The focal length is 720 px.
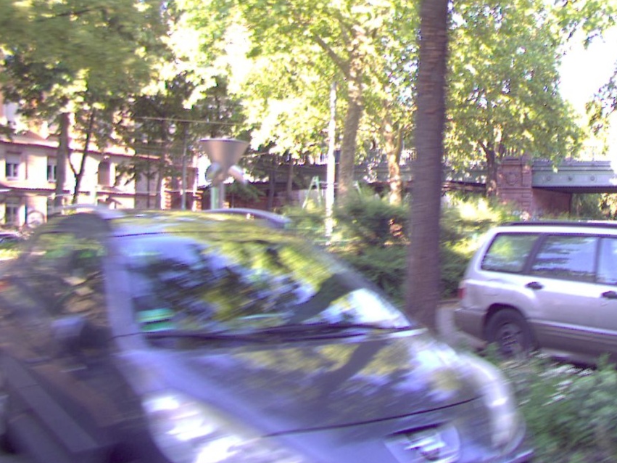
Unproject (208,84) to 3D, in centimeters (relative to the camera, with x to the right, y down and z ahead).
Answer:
(-569, -827, 4303)

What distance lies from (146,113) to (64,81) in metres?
8.03

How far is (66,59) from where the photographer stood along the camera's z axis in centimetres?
1342

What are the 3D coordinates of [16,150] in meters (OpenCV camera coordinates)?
(-19.26, -5.18, 50.71)

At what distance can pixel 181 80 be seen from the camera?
134 ft

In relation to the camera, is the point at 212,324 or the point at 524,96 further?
the point at 524,96

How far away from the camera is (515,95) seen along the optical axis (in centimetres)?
2893

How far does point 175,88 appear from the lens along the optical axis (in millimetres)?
43088

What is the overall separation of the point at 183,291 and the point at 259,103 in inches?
1508

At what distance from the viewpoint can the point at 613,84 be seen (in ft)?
65.5

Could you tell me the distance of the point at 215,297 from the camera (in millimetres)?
4590

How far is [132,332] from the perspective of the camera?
398cm

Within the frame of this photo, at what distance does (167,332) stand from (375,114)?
37040 mm

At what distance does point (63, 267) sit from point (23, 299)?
54 cm

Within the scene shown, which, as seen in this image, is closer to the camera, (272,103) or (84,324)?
(84,324)

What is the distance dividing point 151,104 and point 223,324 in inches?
1546

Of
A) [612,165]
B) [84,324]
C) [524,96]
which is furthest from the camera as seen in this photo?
[612,165]

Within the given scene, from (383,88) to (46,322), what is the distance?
30.4 m

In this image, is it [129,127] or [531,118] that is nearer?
[531,118]

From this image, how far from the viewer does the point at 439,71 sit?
6016 millimetres

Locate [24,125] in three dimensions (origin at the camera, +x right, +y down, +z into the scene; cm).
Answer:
(-1713, -624, 4633)

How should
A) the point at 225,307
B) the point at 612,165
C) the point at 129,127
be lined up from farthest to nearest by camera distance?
the point at 612,165 → the point at 129,127 → the point at 225,307

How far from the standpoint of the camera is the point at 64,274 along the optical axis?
3988mm
